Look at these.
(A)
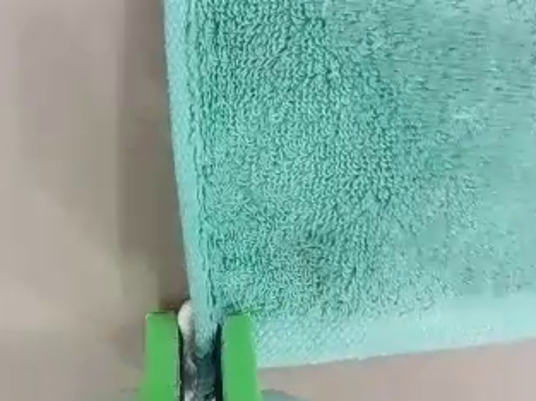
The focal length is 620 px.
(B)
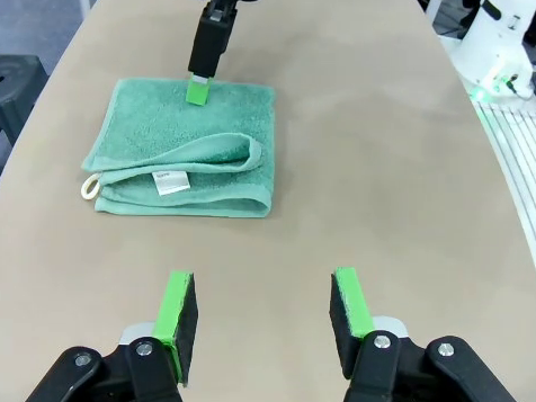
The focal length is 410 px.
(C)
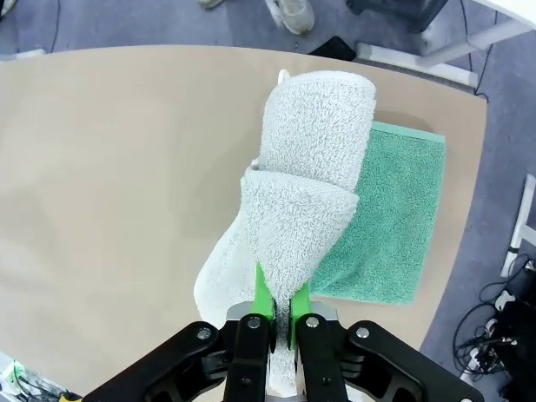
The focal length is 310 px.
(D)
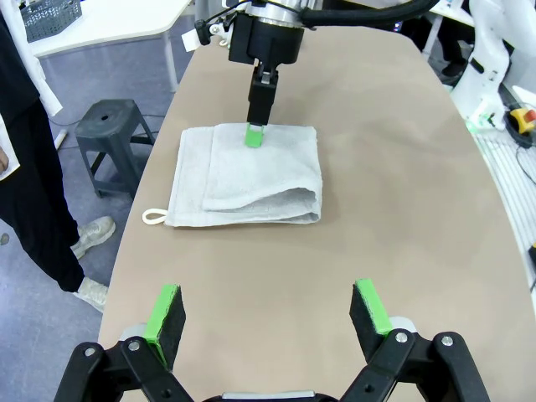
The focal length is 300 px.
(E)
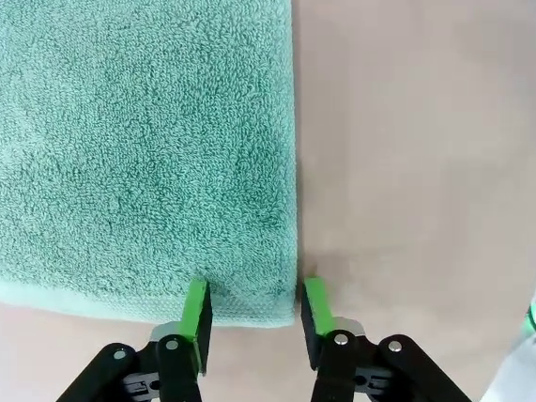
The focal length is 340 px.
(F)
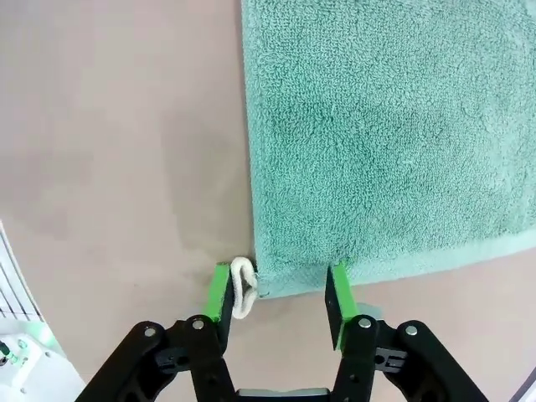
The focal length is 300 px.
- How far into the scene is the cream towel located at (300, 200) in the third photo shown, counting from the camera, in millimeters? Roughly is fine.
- Around 124 mm.
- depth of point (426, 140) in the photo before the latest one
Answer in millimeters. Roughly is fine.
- Around 130 mm.
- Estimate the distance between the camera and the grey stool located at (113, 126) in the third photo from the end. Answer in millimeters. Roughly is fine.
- Around 1148 mm.
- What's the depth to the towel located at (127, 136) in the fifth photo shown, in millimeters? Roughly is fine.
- Around 133 mm.
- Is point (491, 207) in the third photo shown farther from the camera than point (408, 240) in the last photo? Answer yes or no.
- Yes.
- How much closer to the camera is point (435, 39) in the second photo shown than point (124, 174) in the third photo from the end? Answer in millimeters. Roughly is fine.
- 664 mm.
